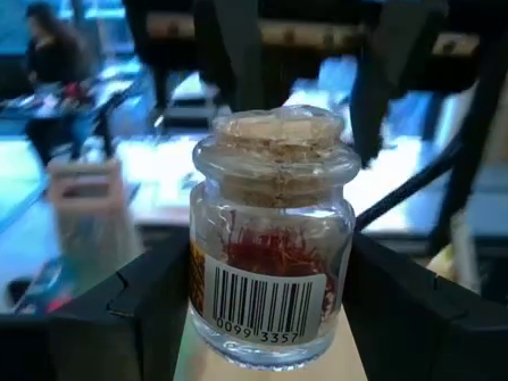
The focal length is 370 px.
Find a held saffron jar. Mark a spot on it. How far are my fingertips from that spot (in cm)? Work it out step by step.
Where the fingertips would meet: pixel (262, 244), depth ≈ 11.0 cm
Held saffron jar: pixel (273, 235), depth ≈ 7.7 cm
Ahead = object depth − fingertip depth = 7.7 − 11.0 = -3.3 cm
Right of the fingertips ≈ -0.1 cm
Down from the fingertips ≈ -0.7 cm
Total distance = √(ahead² + right² + down²) = √((-3.3)² + (-0.1)² + (-0.7)²) = 3.4 cm
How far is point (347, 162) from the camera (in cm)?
8.0
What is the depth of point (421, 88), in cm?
20.8
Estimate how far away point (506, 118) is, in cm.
331.0
